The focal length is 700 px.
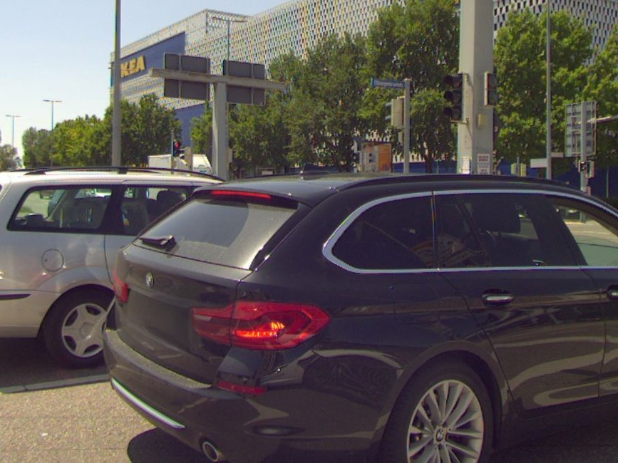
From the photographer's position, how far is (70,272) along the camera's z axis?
5133mm

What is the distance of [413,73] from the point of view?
211 ft

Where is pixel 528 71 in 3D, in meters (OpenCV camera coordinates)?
(16.35, -11.63, 54.12)

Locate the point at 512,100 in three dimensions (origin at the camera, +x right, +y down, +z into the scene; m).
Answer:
(15.86, -10.00, 56.71)

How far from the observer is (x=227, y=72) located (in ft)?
94.5

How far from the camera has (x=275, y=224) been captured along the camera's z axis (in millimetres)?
3042

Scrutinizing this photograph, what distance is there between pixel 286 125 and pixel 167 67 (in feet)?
156

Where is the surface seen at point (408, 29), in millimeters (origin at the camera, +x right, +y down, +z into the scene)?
(8678, -17111, 61920)

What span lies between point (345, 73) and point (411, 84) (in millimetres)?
10016

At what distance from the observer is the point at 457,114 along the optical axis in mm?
12605

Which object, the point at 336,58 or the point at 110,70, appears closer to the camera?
the point at 110,70

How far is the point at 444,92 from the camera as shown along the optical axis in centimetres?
1245

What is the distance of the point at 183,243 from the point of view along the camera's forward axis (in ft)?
10.3

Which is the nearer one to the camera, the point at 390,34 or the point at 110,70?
the point at 110,70

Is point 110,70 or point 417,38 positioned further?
point 417,38

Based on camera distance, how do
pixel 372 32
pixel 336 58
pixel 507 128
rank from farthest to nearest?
pixel 336 58 > pixel 372 32 > pixel 507 128

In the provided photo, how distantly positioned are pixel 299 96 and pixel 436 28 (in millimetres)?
17443

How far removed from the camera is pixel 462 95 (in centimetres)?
1259

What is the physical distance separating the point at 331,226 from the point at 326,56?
74.0 metres

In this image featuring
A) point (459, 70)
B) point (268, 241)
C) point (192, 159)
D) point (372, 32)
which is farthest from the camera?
point (372, 32)

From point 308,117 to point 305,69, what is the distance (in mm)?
6020

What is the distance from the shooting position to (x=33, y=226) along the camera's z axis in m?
5.12

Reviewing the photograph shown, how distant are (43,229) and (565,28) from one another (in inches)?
2210
